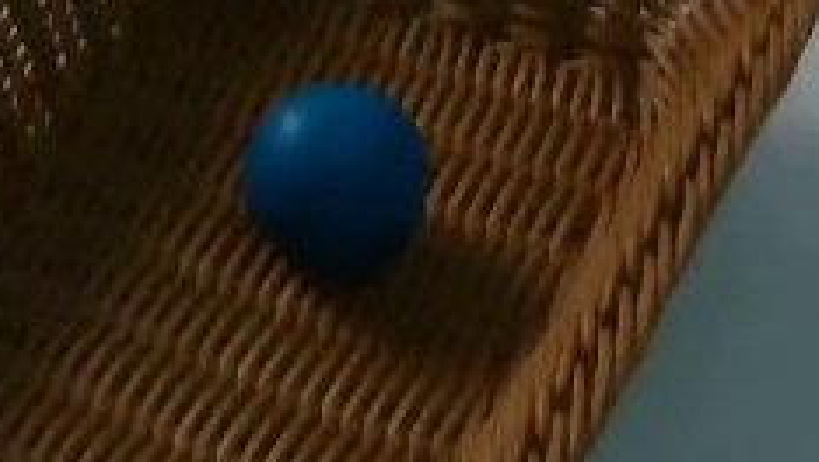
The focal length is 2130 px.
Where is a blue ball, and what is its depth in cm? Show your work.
Location: (337, 159)
Endpoints: (270, 111), (406, 247)
Span in pixels = √((406 − 270)² + (247 − 111)²) = 192 px
Actual span ≈ 4.7 cm
Distance from the camera = focal length × actual span ÷ span in pixels = 2130 × 4.7 ÷ 192 = 52.1 cm
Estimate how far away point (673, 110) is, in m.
0.547
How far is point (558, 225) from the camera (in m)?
0.547
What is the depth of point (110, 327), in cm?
52.2
